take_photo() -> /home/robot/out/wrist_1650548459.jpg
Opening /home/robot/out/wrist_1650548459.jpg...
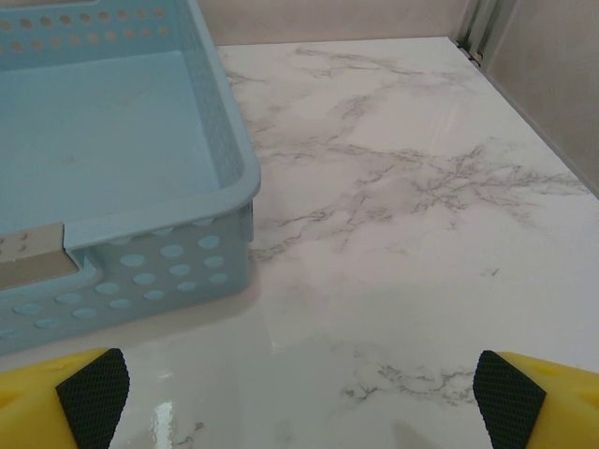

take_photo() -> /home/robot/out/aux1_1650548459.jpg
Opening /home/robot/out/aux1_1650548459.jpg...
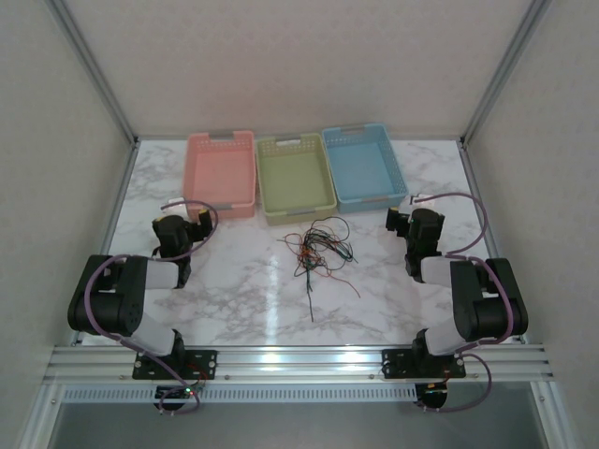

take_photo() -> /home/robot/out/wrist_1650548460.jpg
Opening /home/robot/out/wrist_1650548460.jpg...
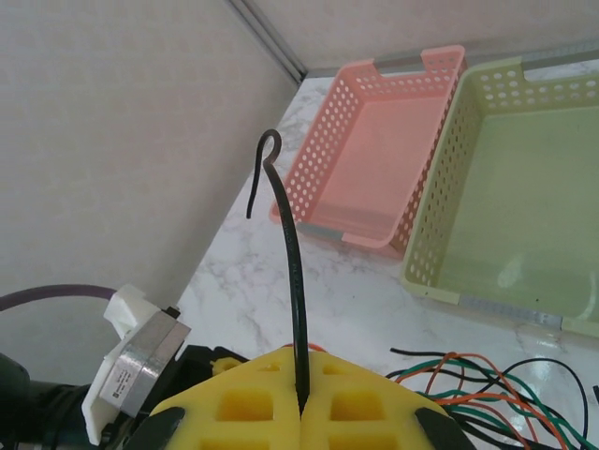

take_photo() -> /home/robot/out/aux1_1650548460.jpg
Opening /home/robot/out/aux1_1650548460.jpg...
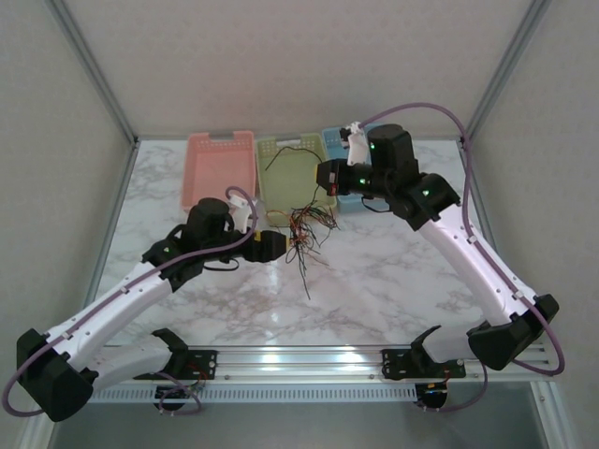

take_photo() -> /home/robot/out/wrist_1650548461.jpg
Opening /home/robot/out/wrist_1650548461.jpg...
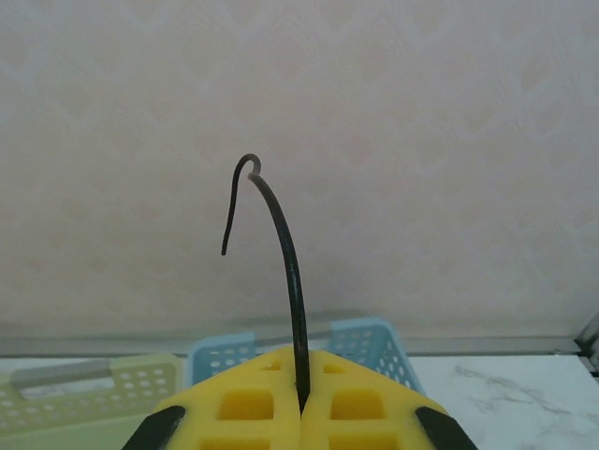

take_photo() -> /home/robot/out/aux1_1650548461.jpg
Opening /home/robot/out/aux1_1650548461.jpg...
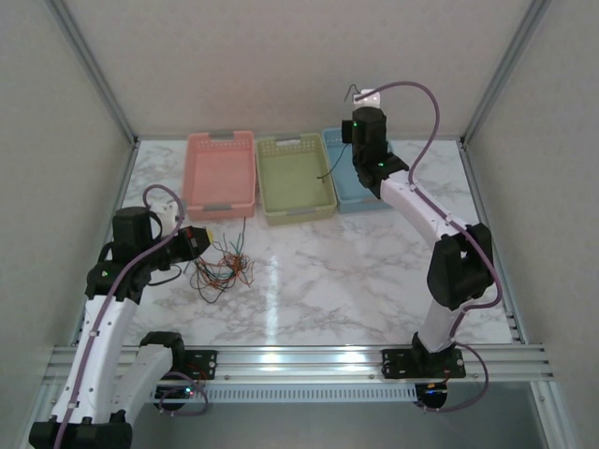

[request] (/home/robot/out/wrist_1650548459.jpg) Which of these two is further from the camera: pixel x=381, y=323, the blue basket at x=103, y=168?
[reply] The blue basket at x=103, y=168.
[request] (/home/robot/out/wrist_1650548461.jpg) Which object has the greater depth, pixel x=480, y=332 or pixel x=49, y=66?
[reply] Pixel x=480, y=332.
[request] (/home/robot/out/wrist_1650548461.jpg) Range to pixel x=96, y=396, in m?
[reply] About 0.351 m.
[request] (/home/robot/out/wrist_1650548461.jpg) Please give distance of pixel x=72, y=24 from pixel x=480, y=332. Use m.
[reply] About 0.548 m.
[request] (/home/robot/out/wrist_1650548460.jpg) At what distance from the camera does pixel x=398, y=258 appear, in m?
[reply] About 0.481 m.
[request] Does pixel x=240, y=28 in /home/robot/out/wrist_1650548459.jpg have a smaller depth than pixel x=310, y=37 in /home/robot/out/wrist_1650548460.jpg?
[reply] Yes.
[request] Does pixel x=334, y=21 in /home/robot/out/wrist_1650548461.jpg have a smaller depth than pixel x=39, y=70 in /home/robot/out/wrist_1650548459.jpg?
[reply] Yes.
